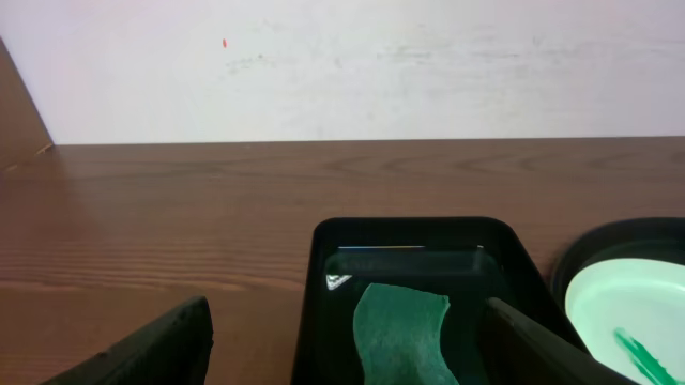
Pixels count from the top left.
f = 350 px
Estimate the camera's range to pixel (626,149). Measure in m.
0.563 metres.

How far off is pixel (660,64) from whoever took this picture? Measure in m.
0.543 metres.

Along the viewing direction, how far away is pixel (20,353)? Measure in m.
0.273 metres.

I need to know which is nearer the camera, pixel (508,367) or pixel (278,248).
Pixel (508,367).

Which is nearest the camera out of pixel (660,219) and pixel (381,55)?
Pixel (660,219).

